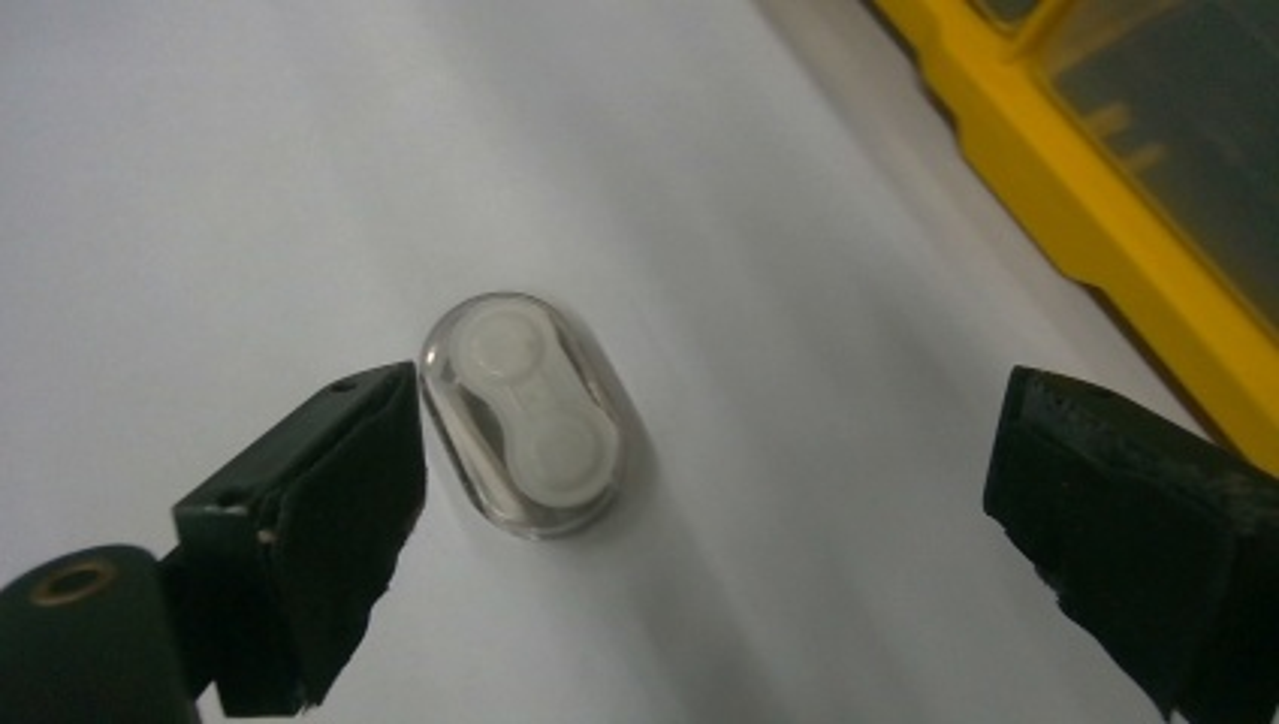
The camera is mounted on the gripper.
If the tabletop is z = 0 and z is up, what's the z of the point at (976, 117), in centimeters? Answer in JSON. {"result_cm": 1.6}
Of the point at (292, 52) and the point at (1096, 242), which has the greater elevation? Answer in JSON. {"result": "point at (1096, 242)"}
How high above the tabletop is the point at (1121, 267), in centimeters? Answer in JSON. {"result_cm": 2.1}
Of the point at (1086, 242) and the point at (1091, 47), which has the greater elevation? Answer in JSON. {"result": "point at (1091, 47)"}
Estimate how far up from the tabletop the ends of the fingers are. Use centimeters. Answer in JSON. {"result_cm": 6.8}
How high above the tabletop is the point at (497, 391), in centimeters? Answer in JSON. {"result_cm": 1.8}
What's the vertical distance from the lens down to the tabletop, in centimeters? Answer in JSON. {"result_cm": 17.7}
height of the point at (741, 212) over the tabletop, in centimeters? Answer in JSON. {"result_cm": 0.0}
